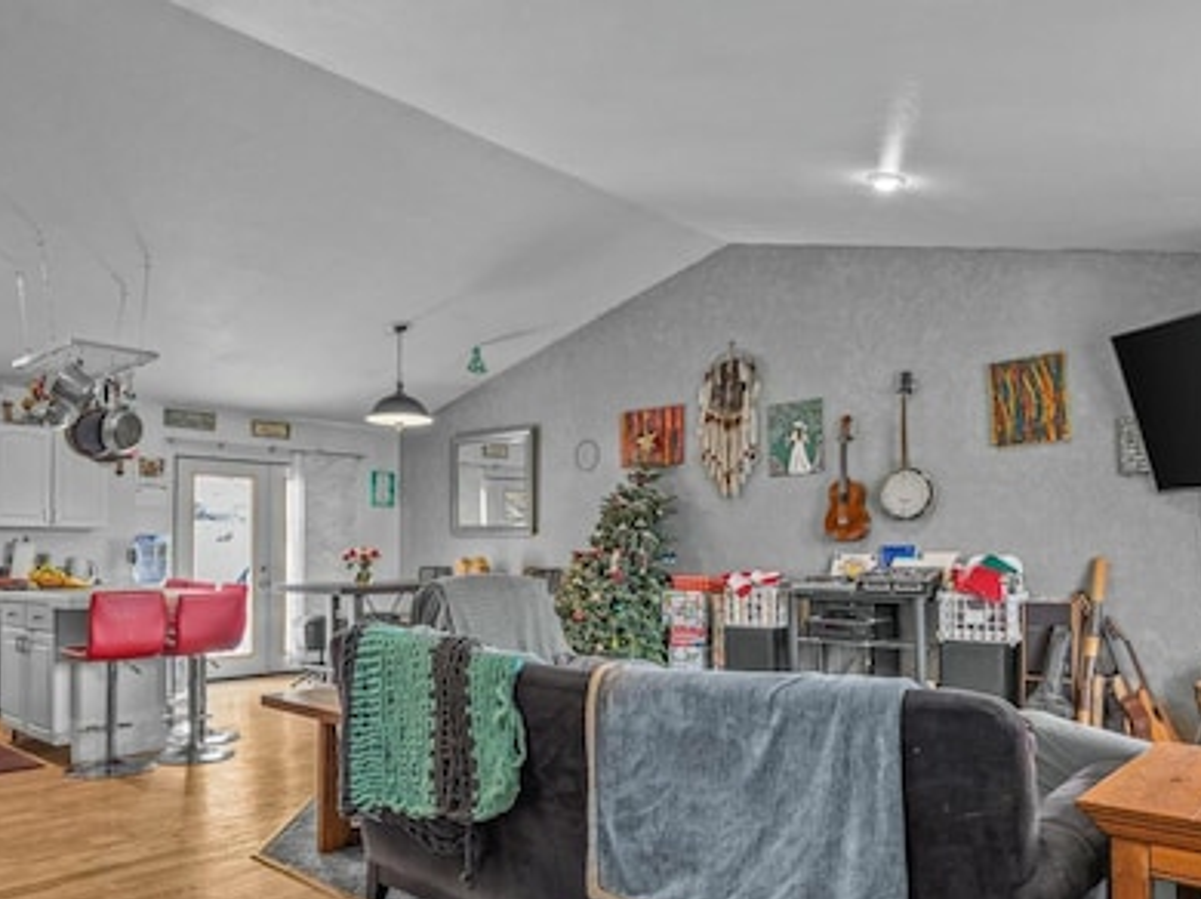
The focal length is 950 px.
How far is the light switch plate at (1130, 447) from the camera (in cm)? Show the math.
Edges: (1128, 415), (1134, 478)
Physical size: about 32.9 cm
Size in pixels = sqrt((1134 - 1128)^2 + (478 - 415)^2) = 63 px
Distance = focal length * physical size / size in pixels = 950 * 32.9 / 63 = 496.1 cm
